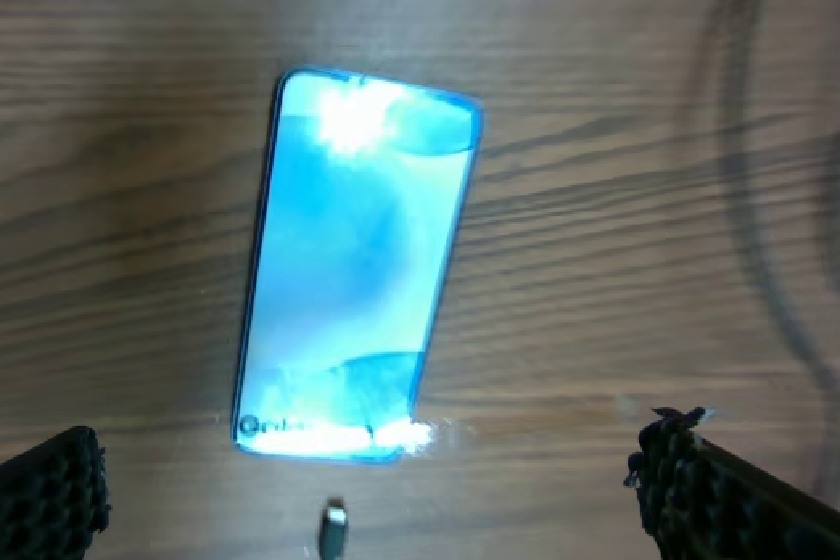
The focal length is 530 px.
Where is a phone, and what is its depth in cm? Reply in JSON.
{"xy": [375, 135], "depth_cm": 18.7}
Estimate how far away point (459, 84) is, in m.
0.194
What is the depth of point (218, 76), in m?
0.182
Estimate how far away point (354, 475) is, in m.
0.243
